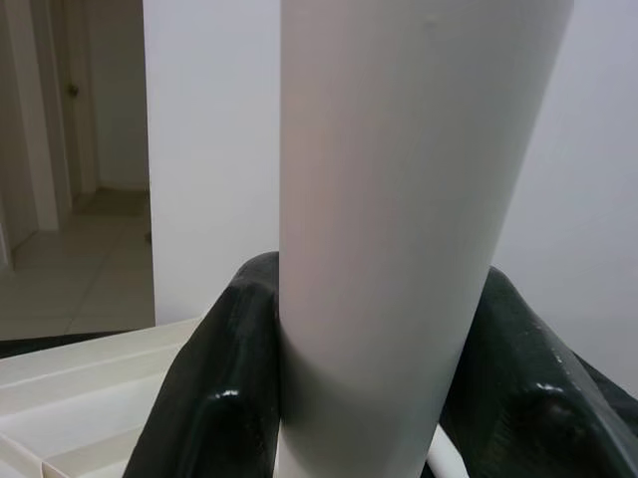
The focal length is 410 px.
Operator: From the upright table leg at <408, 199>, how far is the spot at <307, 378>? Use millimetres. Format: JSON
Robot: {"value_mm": 33}
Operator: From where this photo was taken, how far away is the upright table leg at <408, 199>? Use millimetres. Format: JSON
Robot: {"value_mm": 52}
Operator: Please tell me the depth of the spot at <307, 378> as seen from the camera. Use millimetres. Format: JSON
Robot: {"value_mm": 65}
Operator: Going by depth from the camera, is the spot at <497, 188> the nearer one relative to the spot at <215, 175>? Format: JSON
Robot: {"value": true}
